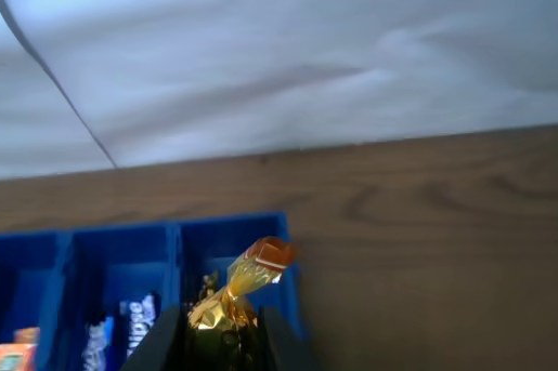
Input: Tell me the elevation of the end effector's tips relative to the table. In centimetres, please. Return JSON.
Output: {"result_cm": 25.9}
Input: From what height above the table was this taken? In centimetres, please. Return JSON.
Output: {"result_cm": 35.9}
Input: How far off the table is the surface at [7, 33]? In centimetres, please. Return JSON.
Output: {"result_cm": 19.7}
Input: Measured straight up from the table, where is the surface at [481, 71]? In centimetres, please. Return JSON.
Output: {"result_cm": 9.9}
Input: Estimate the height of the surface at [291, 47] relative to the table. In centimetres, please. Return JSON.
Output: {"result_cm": 15.3}
